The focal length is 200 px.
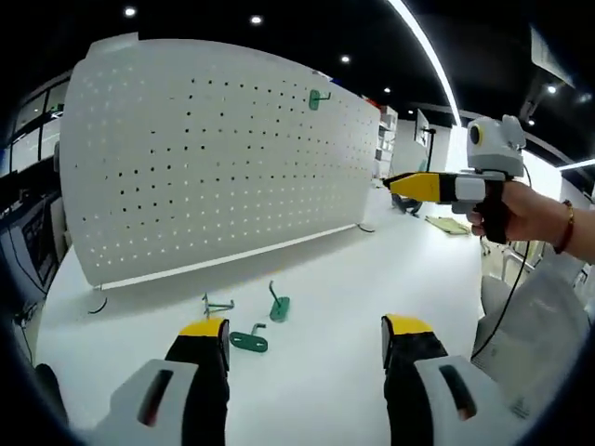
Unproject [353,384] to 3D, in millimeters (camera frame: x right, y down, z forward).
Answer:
(56, 168, 157)

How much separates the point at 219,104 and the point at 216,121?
0.027 meters

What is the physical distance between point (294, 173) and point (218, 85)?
0.220 m

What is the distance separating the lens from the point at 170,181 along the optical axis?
0.232m

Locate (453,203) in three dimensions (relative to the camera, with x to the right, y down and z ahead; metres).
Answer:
(0.154, -0.024, 0.156)

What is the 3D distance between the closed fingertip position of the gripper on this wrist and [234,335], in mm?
117

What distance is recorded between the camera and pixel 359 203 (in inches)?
22.53

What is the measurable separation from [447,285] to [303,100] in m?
0.487

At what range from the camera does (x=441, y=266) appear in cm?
40.9

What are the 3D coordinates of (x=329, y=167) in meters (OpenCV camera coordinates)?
(0.063, -0.137, 0.431)

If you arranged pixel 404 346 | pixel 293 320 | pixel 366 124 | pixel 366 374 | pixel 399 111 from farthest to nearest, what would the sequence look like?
pixel 399 111
pixel 366 124
pixel 293 320
pixel 366 374
pixel 404 346

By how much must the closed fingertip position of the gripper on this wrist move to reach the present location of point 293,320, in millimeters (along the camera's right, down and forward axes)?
(-9, 73, 119)

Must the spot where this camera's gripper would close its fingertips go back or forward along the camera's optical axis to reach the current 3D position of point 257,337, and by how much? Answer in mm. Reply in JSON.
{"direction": "forward", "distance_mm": 60}

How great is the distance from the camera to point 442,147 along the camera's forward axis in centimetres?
392.6

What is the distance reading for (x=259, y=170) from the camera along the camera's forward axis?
12.74 inches

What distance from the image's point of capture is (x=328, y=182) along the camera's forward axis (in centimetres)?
44.7

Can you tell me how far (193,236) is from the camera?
0.287 meters

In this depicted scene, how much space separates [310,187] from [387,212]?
20.77 inches

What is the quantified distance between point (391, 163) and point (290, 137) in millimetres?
5075

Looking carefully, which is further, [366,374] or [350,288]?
[350,288]

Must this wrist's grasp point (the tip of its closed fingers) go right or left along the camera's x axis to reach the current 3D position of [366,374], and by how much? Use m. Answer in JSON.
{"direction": "right", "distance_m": 0.076}

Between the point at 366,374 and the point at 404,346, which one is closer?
the point at 404,346

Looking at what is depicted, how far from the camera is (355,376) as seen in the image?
0.166 m

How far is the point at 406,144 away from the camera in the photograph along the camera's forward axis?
4320 millimetres

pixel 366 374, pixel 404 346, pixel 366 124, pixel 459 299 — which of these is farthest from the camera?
pixel 366 124

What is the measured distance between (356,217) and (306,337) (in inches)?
17.34

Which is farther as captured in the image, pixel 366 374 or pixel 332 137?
pixel 332 137
